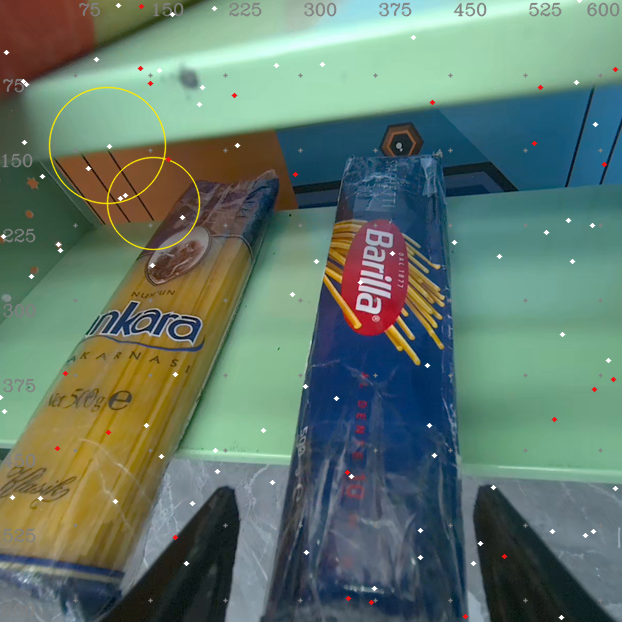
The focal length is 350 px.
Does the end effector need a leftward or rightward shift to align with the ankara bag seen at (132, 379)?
left
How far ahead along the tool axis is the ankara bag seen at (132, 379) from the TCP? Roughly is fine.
8 cm
